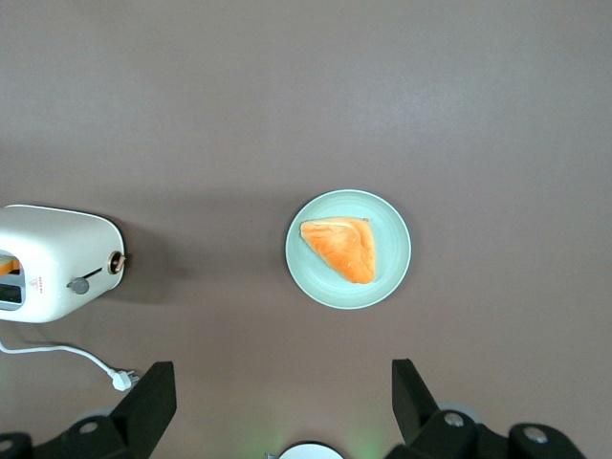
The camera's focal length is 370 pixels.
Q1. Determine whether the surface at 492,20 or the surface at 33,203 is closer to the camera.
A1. Going with the surface at 492,20.

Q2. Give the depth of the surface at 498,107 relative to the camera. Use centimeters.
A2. Its depth is about 54.9 centimetres.

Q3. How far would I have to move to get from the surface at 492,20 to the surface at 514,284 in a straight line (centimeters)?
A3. Somewhere around 40.7 centimetres.

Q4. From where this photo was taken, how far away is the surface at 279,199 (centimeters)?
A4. About 60.4 centimetres from the camera.

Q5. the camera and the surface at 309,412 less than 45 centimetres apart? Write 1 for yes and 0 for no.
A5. 0

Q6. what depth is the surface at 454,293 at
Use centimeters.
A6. I'd say 61.7 centimetres.

